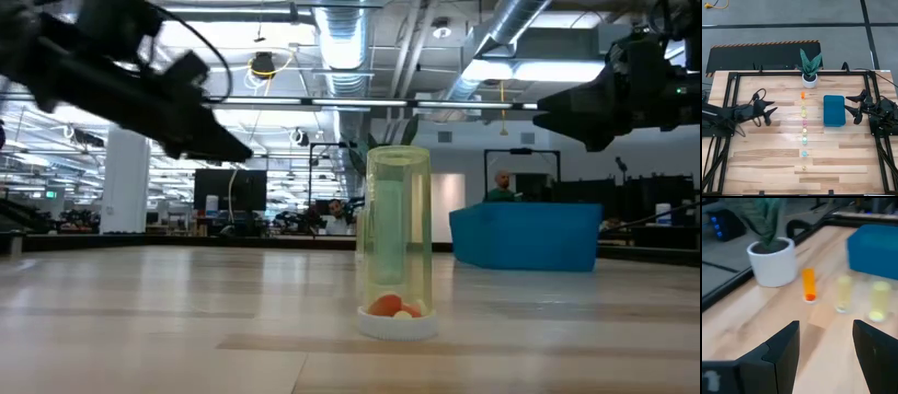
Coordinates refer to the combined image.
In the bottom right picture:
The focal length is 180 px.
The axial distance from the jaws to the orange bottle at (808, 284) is 0.21 metres.
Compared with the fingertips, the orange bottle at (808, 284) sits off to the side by 0.02 metres to the left.
